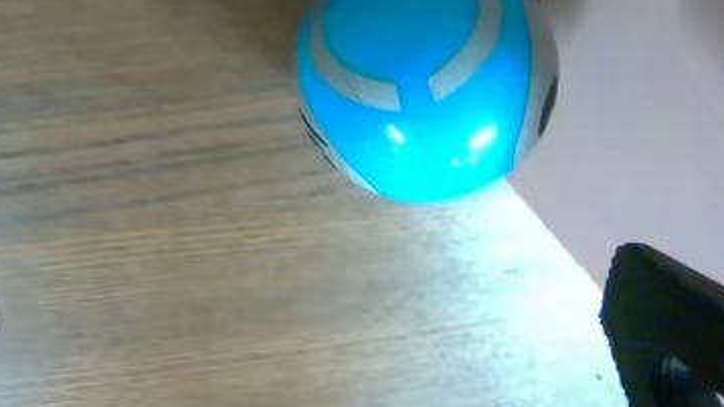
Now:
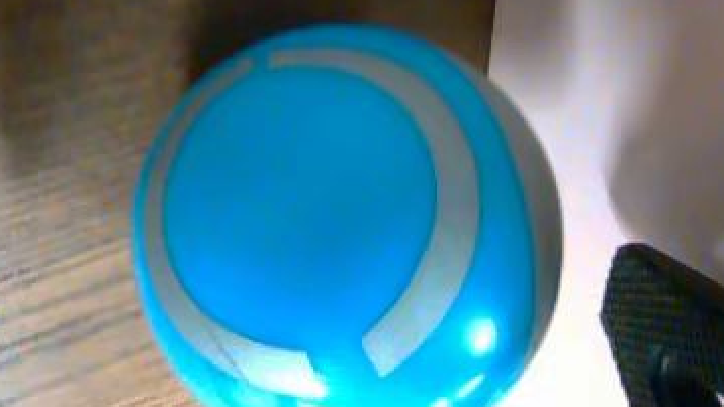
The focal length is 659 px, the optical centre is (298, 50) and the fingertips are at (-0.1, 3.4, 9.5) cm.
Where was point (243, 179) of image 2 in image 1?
[374, 0]
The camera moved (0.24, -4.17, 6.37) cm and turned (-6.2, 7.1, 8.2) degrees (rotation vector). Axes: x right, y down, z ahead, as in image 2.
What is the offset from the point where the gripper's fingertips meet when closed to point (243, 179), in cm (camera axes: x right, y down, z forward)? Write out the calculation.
Match in image 1: (374, 0)
Lens distortion: small
With the camera's turn undone = (374, 0) rotated by (6.2, -7.1, -8.2) degrees = (280, -77)
Shift in y = -77 - 179 = -256 px
Pixels from centre = -77 - 50 = -127 px
Depth = (focal length × move down - pixels from centre × move ahead) / shift = (659 × (-4.17) - (-127) × 6.37) / (-256) = (-2748.03 - (-808.99)) / (-256) = -1939.04 / (-256) = 7.6 cm
Right of the camera = (x - centre x) × depth / focal length = (243 - 298) × 7.6 / 659 = -0.6 cm
Down from the camera = (y - centre y) × depth / focal length = (179 - 50) × 7.6 / 659 = 1.5 cm
From the fingertips = (right, down, depth) - fingertips = (-0.6, 1.5, 7.6) - (-0.1, 3.4, 9.5) = (-0.5, -1.9, -1.9) cm
Would closing now pinch that exact spot? no
